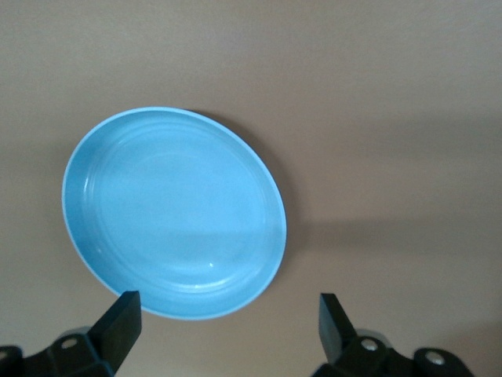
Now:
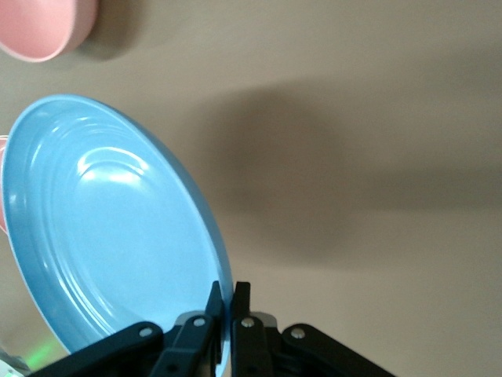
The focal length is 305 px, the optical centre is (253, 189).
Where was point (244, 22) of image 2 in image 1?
out of view
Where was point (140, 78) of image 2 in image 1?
out of view
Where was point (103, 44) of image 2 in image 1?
out of view
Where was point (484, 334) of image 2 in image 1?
[181, 324]
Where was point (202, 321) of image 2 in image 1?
on the gripper
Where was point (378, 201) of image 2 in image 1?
[50, 182]
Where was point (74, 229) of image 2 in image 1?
out of view
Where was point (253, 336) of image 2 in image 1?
on the gripper
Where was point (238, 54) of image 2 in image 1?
out of view
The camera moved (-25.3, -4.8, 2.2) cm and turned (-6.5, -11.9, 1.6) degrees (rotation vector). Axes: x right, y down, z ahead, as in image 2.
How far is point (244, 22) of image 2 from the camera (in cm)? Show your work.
Same point in image 1: out of view, so can't triangulate
Estimated depth: about 26.1 cm
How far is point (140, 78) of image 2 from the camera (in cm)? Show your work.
Same point in image 1: out of view, so can't triangulate
Estimated depth: about 31.5 cm
